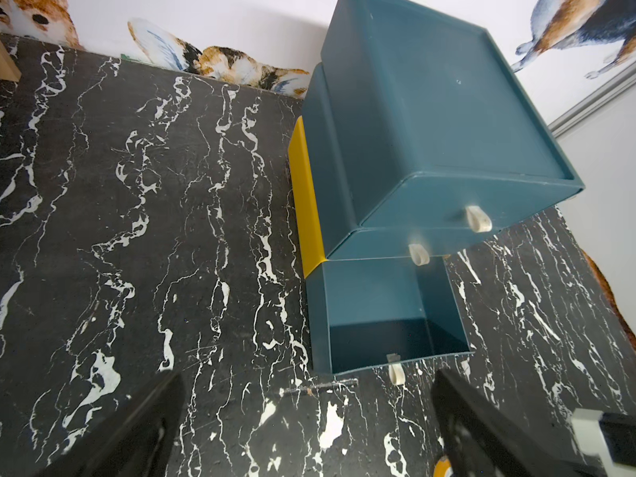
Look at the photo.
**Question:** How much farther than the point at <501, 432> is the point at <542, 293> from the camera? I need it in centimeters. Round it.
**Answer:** approximately 44 centimeters

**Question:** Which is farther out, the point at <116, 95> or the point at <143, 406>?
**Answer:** the point at <116, 95>

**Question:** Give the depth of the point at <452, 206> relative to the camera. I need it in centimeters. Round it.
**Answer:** approximately 22 centimeters

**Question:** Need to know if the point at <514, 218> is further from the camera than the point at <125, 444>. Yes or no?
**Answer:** yes

